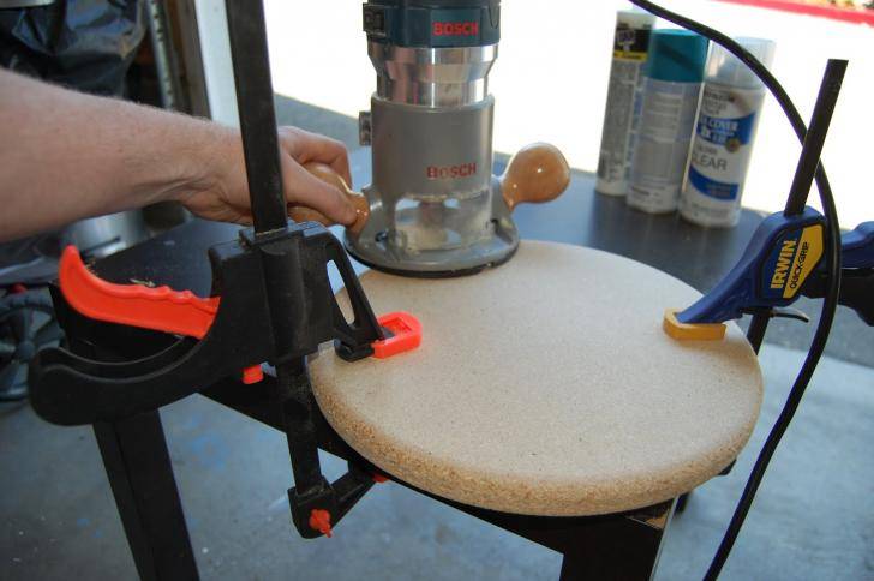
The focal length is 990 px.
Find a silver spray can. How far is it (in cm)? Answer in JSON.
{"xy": [725, 135], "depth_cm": 103.5}
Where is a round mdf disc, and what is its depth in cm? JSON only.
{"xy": [545, 385], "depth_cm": 74.8}
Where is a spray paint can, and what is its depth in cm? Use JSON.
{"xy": [623, 99], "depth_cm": 111.9}
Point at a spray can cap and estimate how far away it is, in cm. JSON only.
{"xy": [734, 65], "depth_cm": 101.0}
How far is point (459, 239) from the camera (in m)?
0.908
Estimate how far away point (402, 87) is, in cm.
82.9
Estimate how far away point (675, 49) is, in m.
1.047
